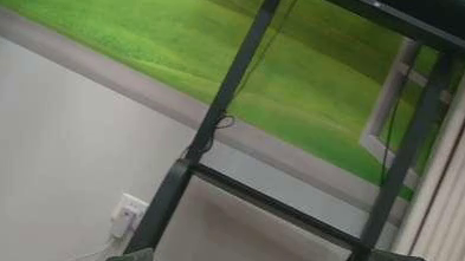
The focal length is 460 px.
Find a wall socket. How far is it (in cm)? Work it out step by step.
Location: (129, 213)
Edge pixels: (116, 236), (137, 198)
Size in pixels = √((137 - 116)² + (236 - 198)²) = 43 px
True size ≈ 12.2 cm
Distance from the camera = focal length × true size / size in pixels = 460 × 12.2 / 43 = 130.5 cm
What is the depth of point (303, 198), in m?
1.35
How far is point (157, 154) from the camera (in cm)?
135.6
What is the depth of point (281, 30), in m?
1.41
